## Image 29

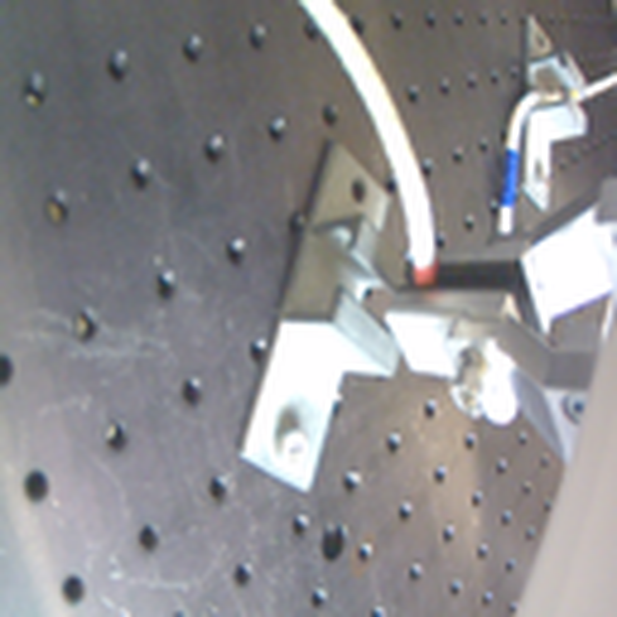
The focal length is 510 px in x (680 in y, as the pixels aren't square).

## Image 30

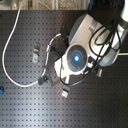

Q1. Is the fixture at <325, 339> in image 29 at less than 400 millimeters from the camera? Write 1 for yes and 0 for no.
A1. 1

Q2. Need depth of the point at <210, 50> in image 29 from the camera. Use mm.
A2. 147 millimeters

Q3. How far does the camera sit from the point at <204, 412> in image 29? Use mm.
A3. 145 millimeters

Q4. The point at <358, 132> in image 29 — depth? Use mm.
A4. 184 millimeters

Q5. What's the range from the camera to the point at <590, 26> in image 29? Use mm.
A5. 346 millimeters

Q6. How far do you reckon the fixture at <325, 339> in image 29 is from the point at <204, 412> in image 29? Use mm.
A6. 39 millimeters

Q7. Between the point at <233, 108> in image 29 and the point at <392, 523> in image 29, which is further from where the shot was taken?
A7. the point at <392, 523> in image 29

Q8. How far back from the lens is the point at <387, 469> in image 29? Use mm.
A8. 191 millimeters

